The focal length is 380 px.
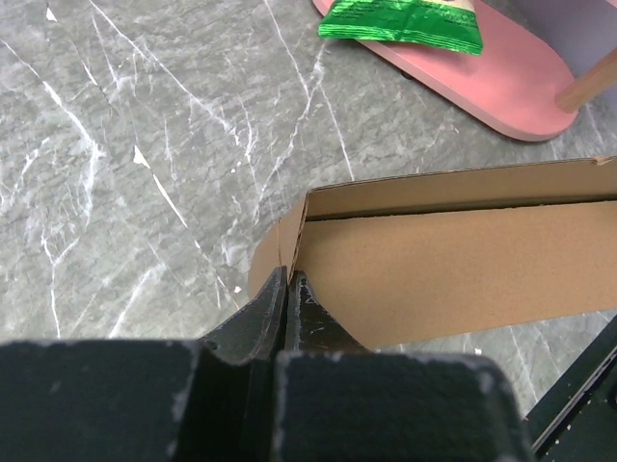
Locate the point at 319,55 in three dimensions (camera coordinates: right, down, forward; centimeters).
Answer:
(1.5, -21.8, 45.9)

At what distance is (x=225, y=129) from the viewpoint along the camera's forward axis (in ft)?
1.30

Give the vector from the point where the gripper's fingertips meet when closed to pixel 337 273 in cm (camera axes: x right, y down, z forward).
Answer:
(2.0, 0.1, 2.5)

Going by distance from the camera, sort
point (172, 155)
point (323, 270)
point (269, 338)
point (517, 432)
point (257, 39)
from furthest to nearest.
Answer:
point (257, 39)
point (172, 155)
point (323, 270)
point (269, 338)
point (517, 432)

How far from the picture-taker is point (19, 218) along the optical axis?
0.32 meters

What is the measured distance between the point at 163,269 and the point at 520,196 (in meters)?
0.28

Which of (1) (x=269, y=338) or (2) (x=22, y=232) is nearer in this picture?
(1) (x=269, y=338)

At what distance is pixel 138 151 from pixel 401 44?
327mm

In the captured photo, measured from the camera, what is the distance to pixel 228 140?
0.39 meters

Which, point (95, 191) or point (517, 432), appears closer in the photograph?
point (517, 432)

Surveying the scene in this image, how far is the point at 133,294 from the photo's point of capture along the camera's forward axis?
0.32m

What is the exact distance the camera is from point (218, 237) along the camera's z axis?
356mm

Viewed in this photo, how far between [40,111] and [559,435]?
59.2cm

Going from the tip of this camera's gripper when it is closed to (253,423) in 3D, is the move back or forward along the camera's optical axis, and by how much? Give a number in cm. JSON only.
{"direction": "back", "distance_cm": 8.9}

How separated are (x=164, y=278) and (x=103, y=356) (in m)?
0.32

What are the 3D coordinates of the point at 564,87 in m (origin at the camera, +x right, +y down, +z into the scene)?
(0.340, -0.194, 0.493)

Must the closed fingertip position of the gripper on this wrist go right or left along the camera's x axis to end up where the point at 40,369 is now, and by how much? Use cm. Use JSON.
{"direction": "left", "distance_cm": 1.8}

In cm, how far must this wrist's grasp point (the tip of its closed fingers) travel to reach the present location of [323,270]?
2.7

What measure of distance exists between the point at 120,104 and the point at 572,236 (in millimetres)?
401

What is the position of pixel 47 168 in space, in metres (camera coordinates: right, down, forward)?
(-0.239, -0.060, 0.344)

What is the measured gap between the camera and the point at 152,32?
0.42 metres

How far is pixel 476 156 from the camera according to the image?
458 mm

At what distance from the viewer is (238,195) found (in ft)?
1.23

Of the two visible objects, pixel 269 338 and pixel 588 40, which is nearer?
pixel 269 338

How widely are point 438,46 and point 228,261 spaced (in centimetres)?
33.4

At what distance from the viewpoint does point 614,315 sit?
16.68 inches

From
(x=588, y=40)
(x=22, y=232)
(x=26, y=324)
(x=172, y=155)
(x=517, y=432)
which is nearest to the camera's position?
(x=517, y=432)
